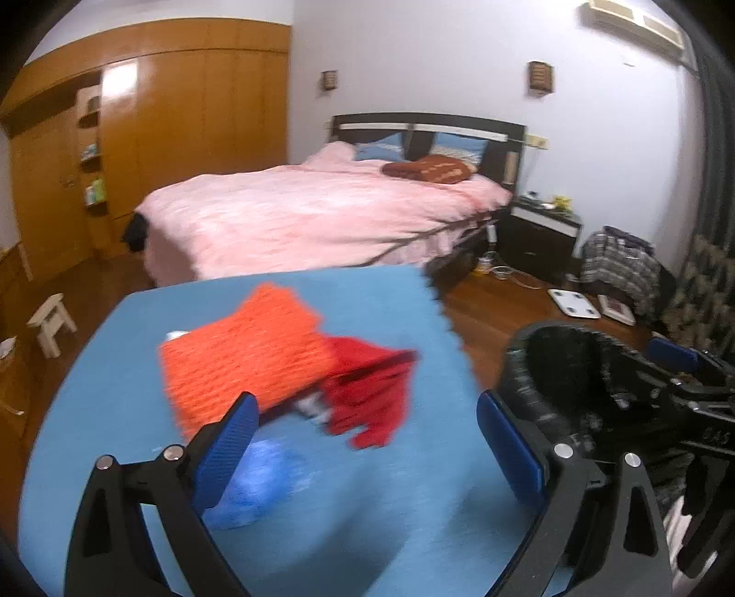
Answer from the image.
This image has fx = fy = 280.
Relative to the camera, the red cloth at column 372, row 400 sits at a depth of 0.226 m.
The crumpled blue bag at column 257, row 487 is at a depth of 0.166 m.
The distance between the lens and the blue-covered tabletop at column 368, row 528 is 0.166 m.
Pixel column 450, row 548 lies at roughly 0.149 m from the camera.
From the lens, pixel column 231, row 148 is about 2.489 m away.
When the orange knitted cloth at column 244, row 358 and pixel column 576, row 271 are compared by camera distance, the farther is pixel column 576, row 271.
Looking through the camera, pixel column 200, row 394 is about 0.181 m away.
